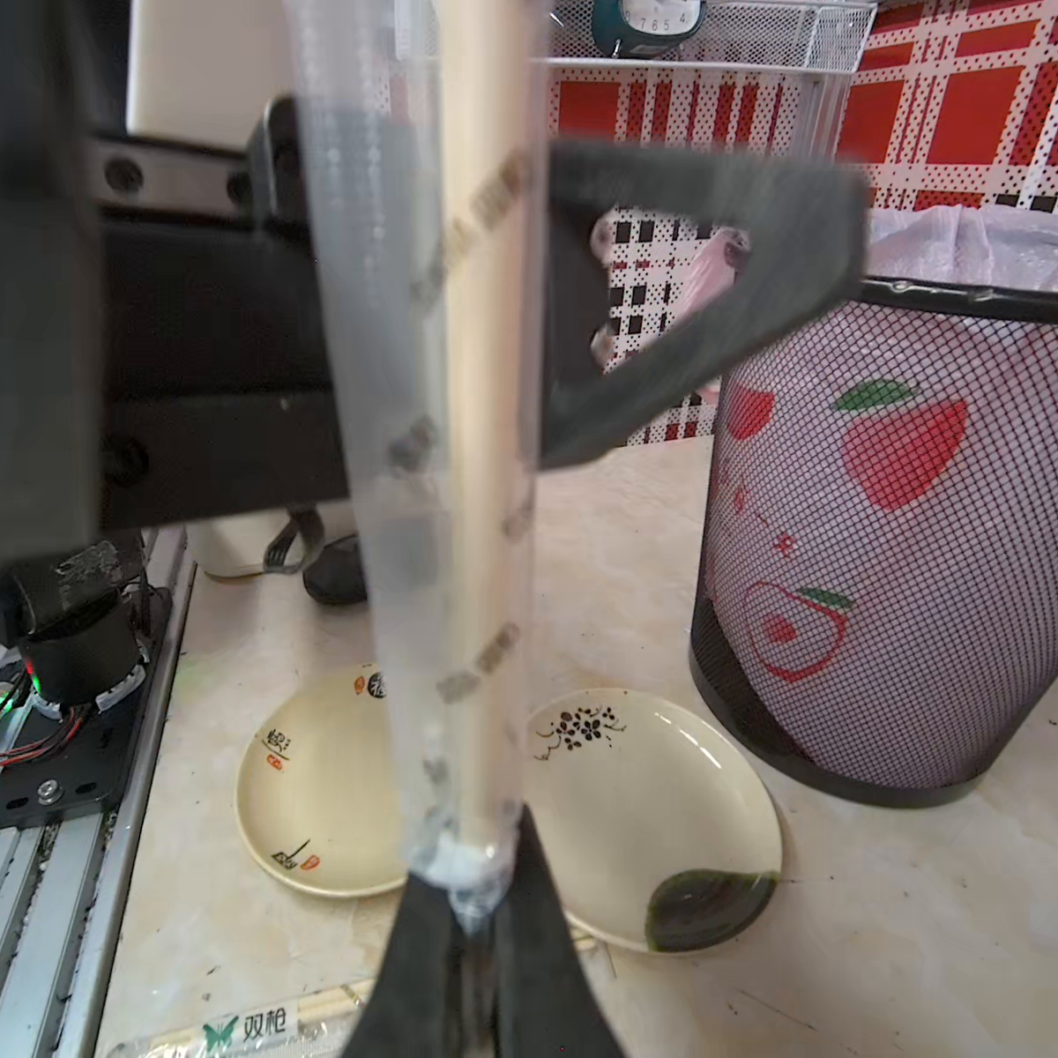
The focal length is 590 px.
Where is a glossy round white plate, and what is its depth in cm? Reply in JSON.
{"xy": [651, 802], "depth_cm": 34.7}
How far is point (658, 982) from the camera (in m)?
0.273
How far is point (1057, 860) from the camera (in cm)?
32.1
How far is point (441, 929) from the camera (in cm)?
7.2
